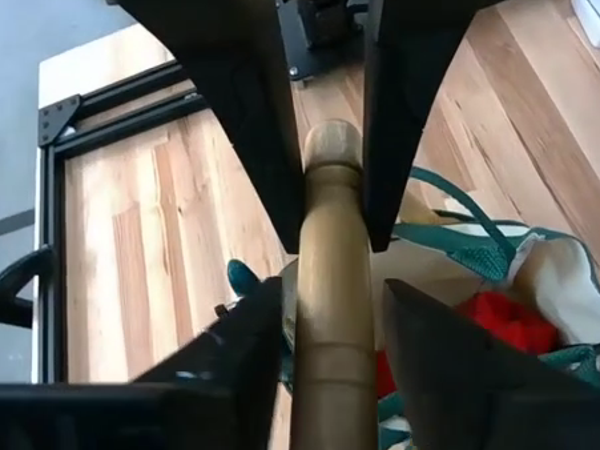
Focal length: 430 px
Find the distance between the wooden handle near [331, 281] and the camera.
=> 9.5 centimeters.
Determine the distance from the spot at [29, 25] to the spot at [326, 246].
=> 257.2 centimeters.
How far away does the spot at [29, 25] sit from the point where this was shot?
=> 207.9 centimeters.
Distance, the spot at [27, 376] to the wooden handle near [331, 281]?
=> 163.7 centimeters.
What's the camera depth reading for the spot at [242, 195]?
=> 46.5 centimeters.
